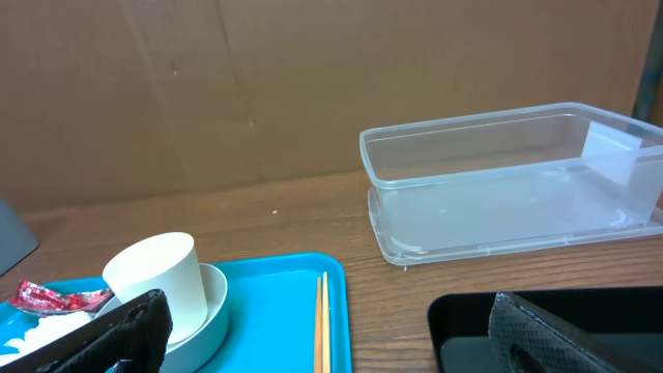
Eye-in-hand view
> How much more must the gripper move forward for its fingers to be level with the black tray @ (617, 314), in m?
0.121 metres
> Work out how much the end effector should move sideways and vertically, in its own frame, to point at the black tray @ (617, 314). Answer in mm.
Right 221 millimetres, down 125 millimetres
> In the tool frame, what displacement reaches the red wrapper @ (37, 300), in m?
Left 0.322 metres, down 0.198 metres, forward 0.207 metres
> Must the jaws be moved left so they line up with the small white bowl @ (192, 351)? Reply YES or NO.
YES
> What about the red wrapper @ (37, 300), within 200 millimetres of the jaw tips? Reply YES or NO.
NO
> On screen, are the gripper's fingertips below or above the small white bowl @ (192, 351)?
Above
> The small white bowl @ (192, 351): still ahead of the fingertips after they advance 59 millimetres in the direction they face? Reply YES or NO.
YES
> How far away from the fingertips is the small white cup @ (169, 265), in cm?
22.9 centimetres
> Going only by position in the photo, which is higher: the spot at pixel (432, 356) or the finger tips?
The finger tips
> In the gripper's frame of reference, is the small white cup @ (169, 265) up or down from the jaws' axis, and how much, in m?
Down 0.106 metres
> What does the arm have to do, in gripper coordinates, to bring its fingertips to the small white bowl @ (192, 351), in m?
Left 0.111 metres, down 0.164 metres, forward 0.117 metres
